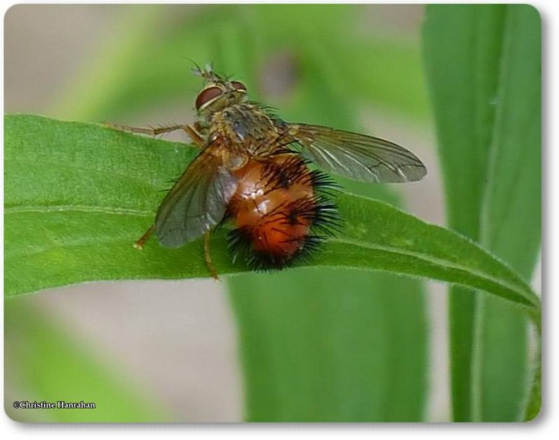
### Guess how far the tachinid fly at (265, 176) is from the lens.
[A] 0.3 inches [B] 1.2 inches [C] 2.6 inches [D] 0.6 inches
[C]

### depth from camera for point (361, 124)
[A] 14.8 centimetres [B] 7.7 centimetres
[B]

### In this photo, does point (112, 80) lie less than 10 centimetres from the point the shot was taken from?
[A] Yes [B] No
[A]

